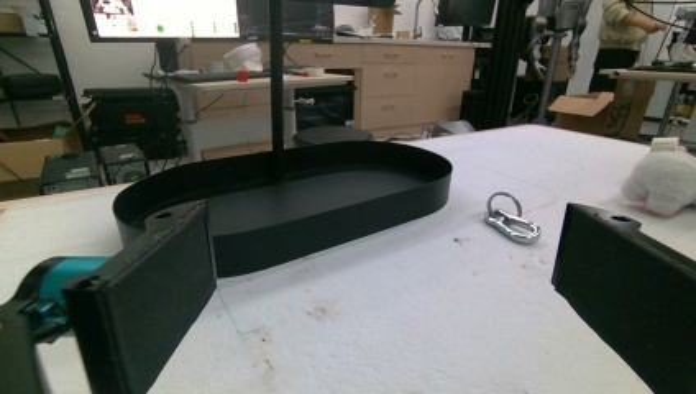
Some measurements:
Behind point (371,248), at a greater camera distance, sits point (119,125), by 205 centimetres.
The vector from point (578,166) to point (393,209) has a length of 31 centimetres.
Comparing point (393,209) and point (297,268), the more distant object is point (393,209).
Of point (46,130) and point (578,166), the one in front from the camera's view is point (578,166).
distance from point (119,125) to point (46,130) is roughly 39 centimetres
